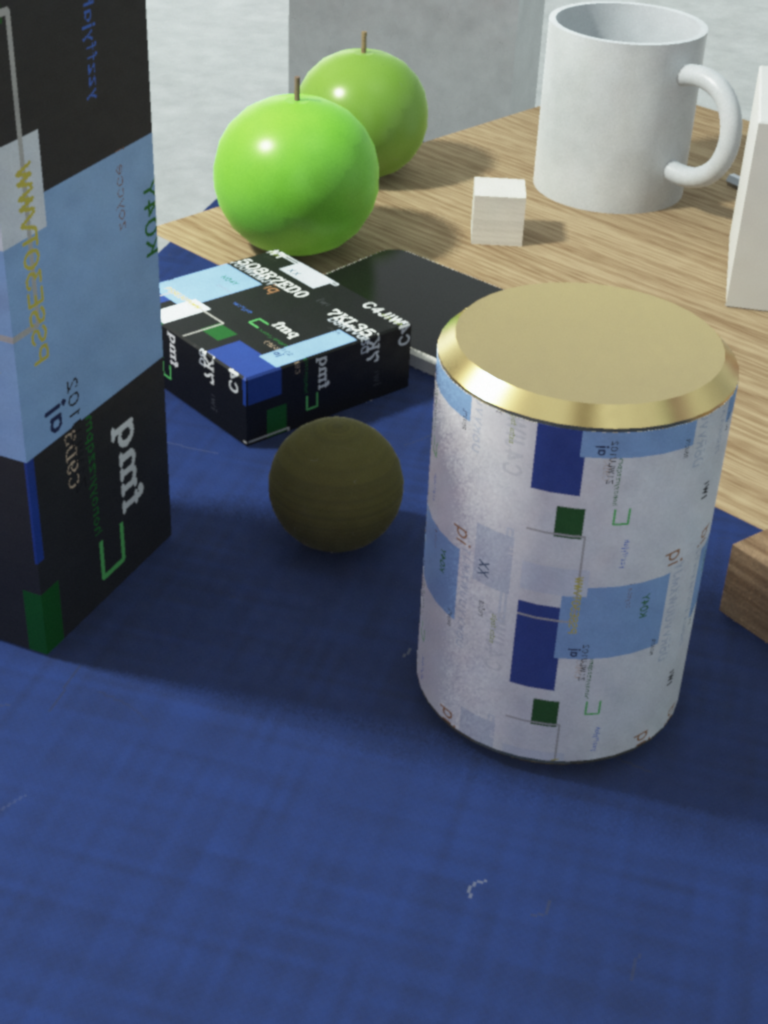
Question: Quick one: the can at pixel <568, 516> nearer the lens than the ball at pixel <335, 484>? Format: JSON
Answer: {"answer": true}

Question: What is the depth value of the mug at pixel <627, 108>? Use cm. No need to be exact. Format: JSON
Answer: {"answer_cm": 70}

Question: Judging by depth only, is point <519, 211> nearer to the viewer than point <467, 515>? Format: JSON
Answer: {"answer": false}

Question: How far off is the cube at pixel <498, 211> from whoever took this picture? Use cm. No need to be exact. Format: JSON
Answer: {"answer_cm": 68}

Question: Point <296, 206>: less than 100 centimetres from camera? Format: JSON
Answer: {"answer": true}

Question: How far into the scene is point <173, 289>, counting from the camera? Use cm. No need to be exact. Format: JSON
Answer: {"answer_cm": 57}

